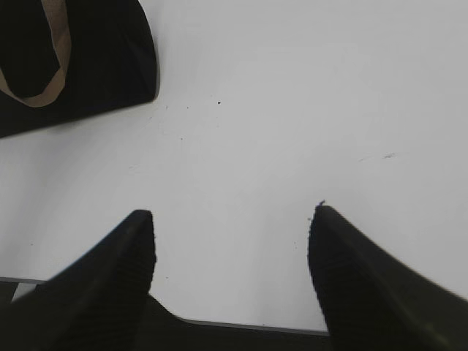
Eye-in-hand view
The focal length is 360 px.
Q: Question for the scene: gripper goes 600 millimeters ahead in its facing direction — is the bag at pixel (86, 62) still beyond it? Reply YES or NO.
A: NO
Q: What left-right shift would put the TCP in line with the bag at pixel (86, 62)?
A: 172 millimeters left
